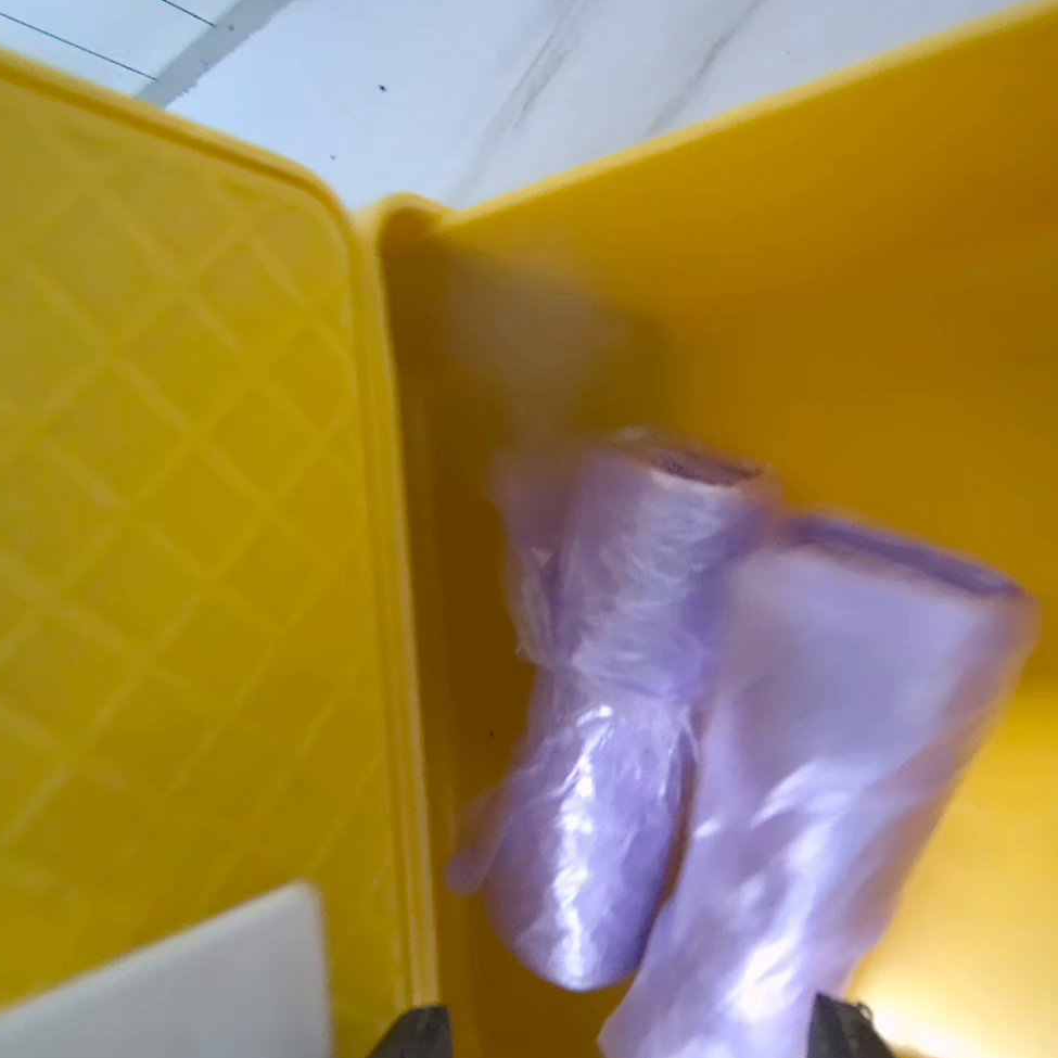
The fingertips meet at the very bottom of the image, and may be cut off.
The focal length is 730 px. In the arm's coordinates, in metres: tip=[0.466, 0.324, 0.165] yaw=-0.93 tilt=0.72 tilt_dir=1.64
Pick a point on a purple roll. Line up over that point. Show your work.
Purple roll: pixel (792, 922)
Where the gripper would land: (734, 954)
Offset right in the image ≈ 0.009 m
Offset up in the image ≈ 0.007 m
Image right, in the arm's axes = (cos(yaw), sin(yaw)) = (cos(-0.93), sin(-0.93)) = (0.598, -0.802)
Image up, in the arm's axes = (-sin(yaw), cos(yaw)) = (0.802, 0.598)
Move = offset right · image right + offset up · image up = 0.009 · (0.598, -0.802) + 0.007 · (0.802, 0.598) = (0.011, -0.003) m
New position = tip + move = (0.466, 0.324) + (0.011, -0.003) = (0.477, 0.321) m
Length of the move = √(0.011² + (-0.003)²) = 0.011 m
Lined up already (within 0.02 m)? 0.011 < 0.02, so yes
